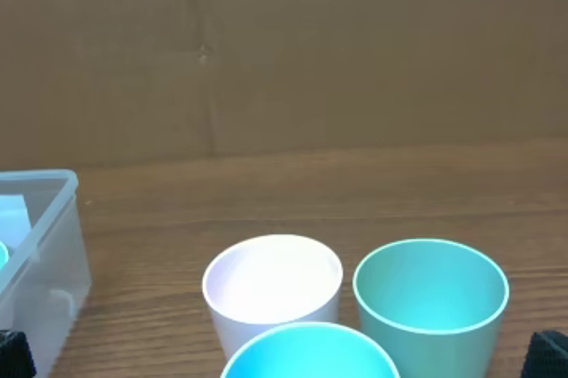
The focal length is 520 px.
**Question:** If the camera panned right, would the container @ (13, 206)'s distance from the centre of the view grow? Answer in JSON.
**Answer:** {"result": "yes"}

**Question:** To tow the green cup further from the centre of the photo, which side of it should the rope be tied to, left or right? Answer in JSON.
**Answer:** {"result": "right"}

